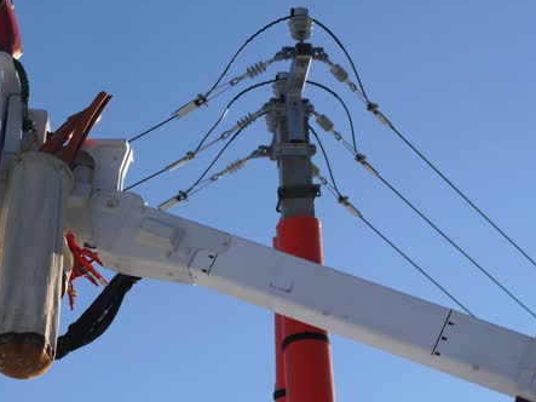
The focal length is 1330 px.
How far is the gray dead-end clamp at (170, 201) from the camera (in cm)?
943.8
